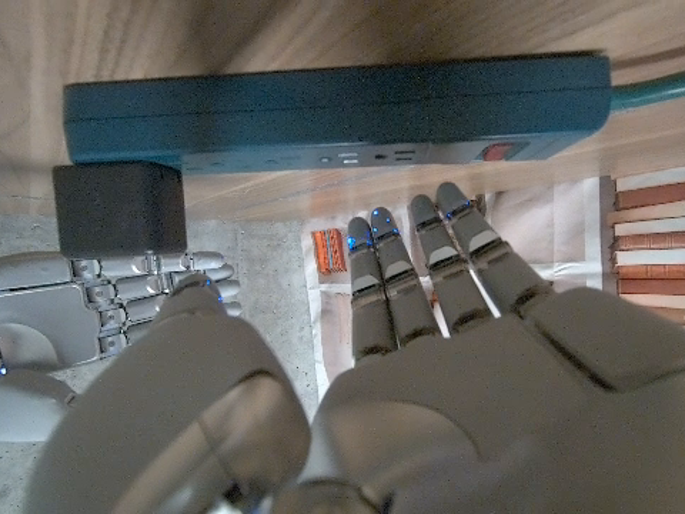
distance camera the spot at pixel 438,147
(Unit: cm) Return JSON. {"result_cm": 15.2}
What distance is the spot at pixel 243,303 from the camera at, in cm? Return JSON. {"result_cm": 87.9}
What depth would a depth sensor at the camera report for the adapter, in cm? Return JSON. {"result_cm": 17.8}
